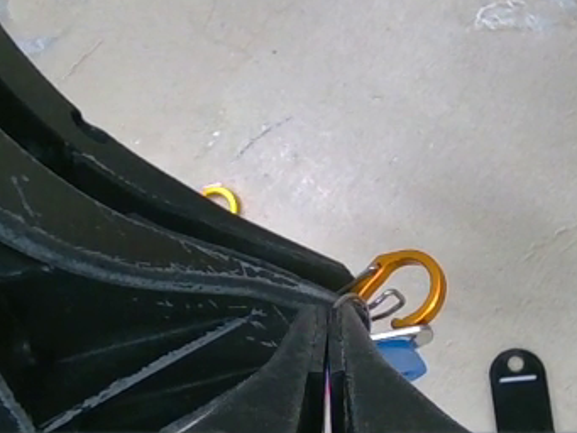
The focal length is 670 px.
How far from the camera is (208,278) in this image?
5.17 inches

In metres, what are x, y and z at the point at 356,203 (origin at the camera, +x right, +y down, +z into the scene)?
(0.030, -0.005, 0.294)

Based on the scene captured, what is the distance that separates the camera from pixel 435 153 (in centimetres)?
28.4

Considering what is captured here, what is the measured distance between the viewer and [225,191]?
0.314 metres

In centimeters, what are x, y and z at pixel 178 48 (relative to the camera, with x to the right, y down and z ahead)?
(-5.4, -8.3, 33.6)

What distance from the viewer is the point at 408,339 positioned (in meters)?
0.169

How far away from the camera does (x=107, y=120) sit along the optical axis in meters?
0.346

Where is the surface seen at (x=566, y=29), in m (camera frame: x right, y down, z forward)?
(0.115, -0.077, 0.271)

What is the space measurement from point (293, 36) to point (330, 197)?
79 millimetres

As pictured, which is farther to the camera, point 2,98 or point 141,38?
point 141,38

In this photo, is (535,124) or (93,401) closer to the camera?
(93,401)

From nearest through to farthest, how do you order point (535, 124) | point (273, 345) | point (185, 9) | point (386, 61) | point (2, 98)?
1. point (2, 98)
2. point (273, 345)
3. point (535, 124)
4. point (386, 61)
5. point (185, 9)

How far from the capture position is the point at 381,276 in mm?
176

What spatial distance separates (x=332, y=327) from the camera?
0.127 metres

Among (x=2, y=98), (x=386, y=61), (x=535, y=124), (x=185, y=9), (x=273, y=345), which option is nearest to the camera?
(x=2, y=98)

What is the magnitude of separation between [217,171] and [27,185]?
215 mm

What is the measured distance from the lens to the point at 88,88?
352 millimetres

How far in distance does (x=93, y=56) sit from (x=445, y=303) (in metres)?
0.219

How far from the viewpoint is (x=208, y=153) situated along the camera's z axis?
0.323 metres

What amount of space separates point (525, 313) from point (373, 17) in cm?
14.6

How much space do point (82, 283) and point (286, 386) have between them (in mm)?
51

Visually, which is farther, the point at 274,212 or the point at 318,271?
the point at 274,212

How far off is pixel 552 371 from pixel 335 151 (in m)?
0.131
